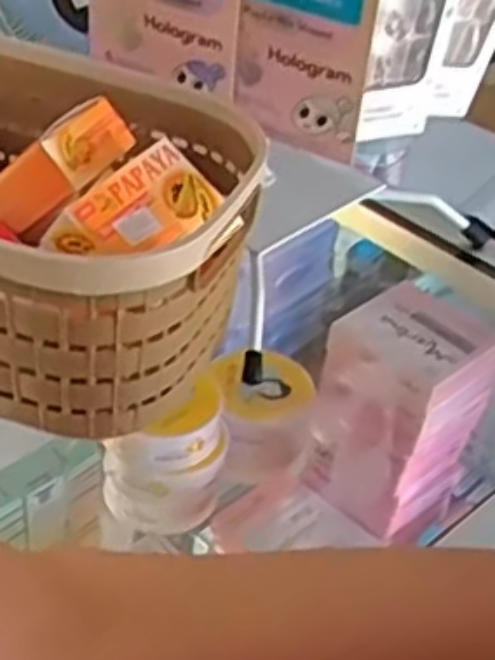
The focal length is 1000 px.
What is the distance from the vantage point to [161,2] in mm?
465

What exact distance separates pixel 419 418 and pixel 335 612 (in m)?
0.303

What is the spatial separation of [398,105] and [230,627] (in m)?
0.295

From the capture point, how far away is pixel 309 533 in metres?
0.648

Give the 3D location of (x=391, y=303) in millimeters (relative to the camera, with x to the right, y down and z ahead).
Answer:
(86, -15, 616)

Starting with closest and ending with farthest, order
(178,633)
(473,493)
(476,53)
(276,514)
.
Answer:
(178,633)
(476,53)
(276,514)
(473,493)

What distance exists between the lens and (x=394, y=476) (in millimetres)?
622

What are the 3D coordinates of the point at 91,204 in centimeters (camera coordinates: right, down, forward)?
(-6.1, -4.8, 39.8)

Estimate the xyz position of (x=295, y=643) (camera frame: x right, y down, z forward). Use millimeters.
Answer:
(14, 90, 281)

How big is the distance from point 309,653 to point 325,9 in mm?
271

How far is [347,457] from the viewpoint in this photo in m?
0.640

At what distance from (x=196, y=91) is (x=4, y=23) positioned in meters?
1.260

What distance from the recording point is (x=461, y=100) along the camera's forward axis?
52.9cm

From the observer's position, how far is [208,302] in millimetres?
436

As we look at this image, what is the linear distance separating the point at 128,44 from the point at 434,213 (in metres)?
0.200

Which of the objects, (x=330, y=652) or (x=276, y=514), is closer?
(x=330, y=652)

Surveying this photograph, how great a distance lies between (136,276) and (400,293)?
280 mm

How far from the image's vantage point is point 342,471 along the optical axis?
2.118 ft

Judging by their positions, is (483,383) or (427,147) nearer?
(483,383)

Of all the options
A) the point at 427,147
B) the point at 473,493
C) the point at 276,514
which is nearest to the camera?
the point at 276,514

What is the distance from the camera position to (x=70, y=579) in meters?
0.269

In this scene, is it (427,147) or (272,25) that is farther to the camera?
(427,147)

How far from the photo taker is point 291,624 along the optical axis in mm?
285
